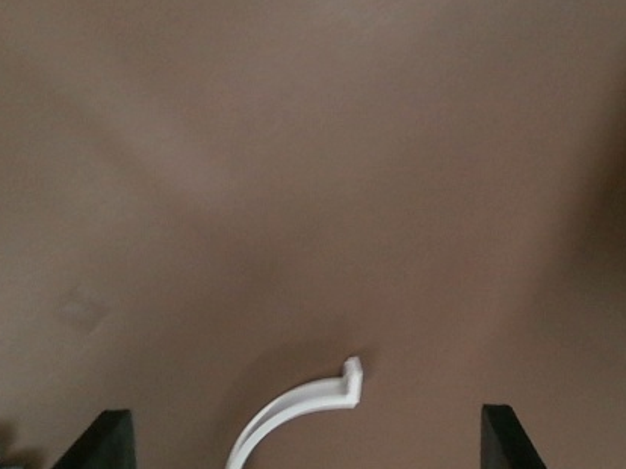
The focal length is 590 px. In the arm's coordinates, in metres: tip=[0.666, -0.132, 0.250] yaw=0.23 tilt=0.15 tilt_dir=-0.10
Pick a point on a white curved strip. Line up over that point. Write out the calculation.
White curved strip: at (337, 394)
Going straight down, the gripper lands at: (283, 237)
Error right in the image ≈ 0.033 m
Error up in the image ≈ -0.113 m
Image right, in the arm's axes = (cos(yaw), sin(yaw)) = (cos(0.23), sin(0.23)) = (0.974, 0.228)
Image up, in the arm's axes = (-sin(yaw), cos(yaw)) = (-0.228, 0.974)
Move = error right * image right + error up * image up = 0.033 * (0.974, 0.228) + (-0.113) * (-0.228, 0.974) = (0.058, -0.103) m
Target = tip + move = (0.666, -0.132) + (0.058, -0.103) = (0.724, -0.235) m
Length of the move = sqrt(0.058^2 + (-0.103)^2) = 0.118 m
Lined up to begin with (within 0.02 m)? 0.118 >= 0.02, so no
